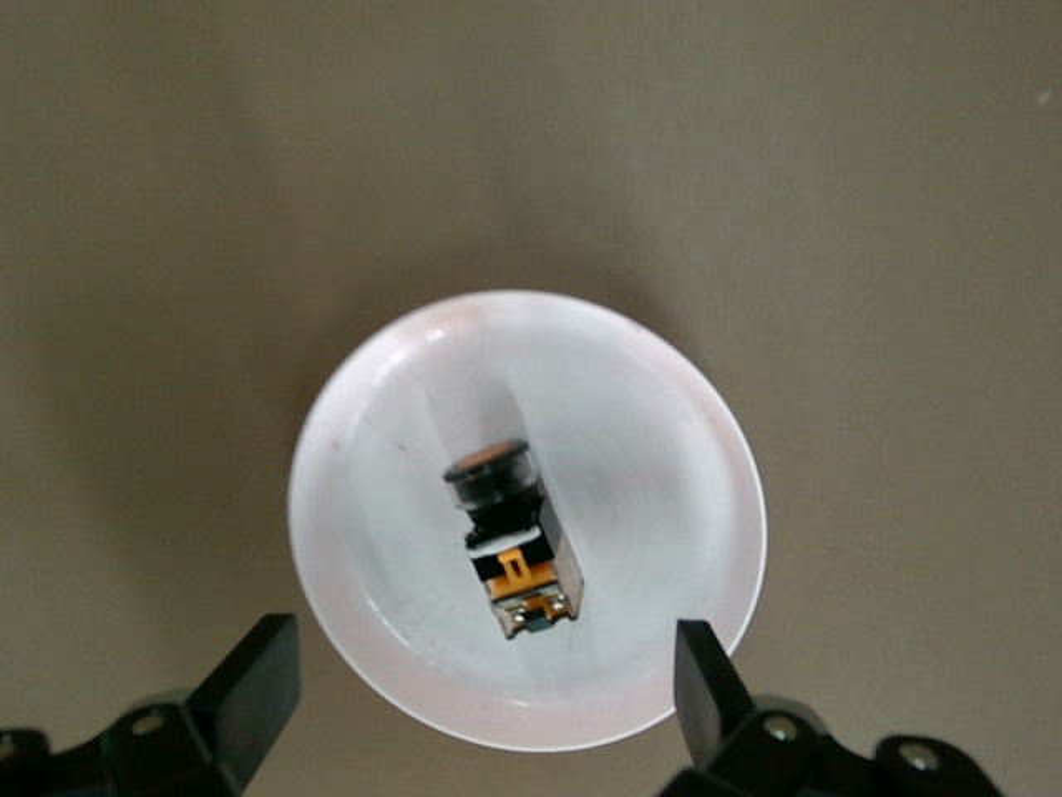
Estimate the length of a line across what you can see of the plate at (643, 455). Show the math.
Real size ≈ 18.5 cm
Edge pixels: (368, 681), (683, 357)
Size in the image = sqrt((683 - 368)^2 + (681 - 357)^2) = 452 px
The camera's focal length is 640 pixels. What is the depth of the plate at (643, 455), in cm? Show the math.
Distance = focal length * real size / size in the image = 640 * 18.5 / 452 = 26.2 cm
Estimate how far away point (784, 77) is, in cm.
22.4
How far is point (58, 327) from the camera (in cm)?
27.8
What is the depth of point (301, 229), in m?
0.257
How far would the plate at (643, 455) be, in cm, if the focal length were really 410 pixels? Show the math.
Distance = focal length * real size / size in the image = 410 * 18.5 / 452 = 16.8 cm
